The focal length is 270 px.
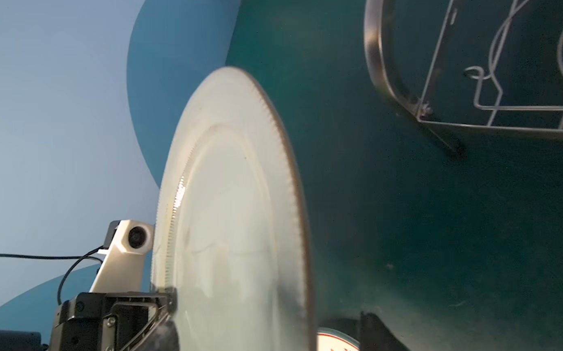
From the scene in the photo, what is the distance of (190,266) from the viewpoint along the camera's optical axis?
0.19 meters

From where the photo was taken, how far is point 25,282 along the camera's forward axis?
514 mm

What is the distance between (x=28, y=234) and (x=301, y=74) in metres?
0.59

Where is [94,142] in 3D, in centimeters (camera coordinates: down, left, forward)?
(-6.6, 39.4, 54.7)

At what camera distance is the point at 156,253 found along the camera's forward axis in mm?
239

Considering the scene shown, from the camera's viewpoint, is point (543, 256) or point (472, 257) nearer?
point (543, 256)

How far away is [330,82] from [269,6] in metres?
0.28

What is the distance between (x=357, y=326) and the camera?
11.26 inches

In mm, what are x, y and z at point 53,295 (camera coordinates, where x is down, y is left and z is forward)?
(240, 486, 548)

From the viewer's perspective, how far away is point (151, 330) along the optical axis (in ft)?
0.67

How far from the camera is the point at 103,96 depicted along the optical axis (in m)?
0.54

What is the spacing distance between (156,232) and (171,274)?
0.140 ft

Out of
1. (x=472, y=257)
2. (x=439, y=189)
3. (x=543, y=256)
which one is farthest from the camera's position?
(x=439, y=189)

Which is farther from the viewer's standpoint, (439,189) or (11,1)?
(11,1)

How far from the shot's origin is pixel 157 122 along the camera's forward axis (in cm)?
61.9

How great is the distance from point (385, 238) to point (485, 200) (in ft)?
0.29

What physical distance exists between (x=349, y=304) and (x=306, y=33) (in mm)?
372

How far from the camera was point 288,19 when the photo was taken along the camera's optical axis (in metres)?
0.49

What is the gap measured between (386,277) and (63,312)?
293mm

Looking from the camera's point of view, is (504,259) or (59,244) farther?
(59,244)

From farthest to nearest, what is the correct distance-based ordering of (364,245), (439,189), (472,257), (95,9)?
(95,9), (364,245), (439,189), (472,257)

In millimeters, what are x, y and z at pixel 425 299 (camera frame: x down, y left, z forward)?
(101, -123, 248)

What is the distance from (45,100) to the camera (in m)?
0.48
